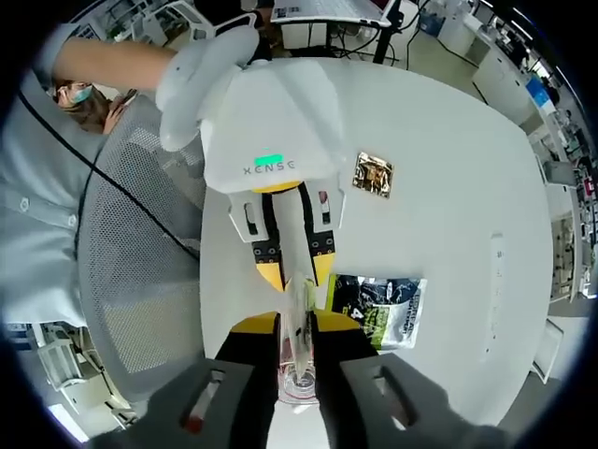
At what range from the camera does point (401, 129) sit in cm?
30.5

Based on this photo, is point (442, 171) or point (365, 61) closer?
point (442, 171)

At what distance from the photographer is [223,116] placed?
2.38 inches

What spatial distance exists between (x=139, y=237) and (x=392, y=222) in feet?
1.275

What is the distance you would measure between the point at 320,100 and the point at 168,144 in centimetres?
6.2

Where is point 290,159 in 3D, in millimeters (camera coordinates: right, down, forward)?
(-2, -22, 65)

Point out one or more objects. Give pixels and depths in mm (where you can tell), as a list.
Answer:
- grey mesh chair (131,271)
- small gold foil packet (374,175): 289 mm
- tube (299,299)

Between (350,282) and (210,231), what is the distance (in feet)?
0.723

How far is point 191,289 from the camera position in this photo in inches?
12.31

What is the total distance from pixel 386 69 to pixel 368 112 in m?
0.198

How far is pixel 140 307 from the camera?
209 millimetres

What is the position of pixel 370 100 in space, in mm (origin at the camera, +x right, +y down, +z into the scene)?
(148, -249, 320)

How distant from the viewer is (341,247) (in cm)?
27.1

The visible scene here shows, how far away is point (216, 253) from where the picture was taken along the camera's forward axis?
277mm

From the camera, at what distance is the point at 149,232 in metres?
0.248

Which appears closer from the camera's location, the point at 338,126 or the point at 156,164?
the point at 338,126

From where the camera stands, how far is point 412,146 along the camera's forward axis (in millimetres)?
298

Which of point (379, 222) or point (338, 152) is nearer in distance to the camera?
point (338, 152)
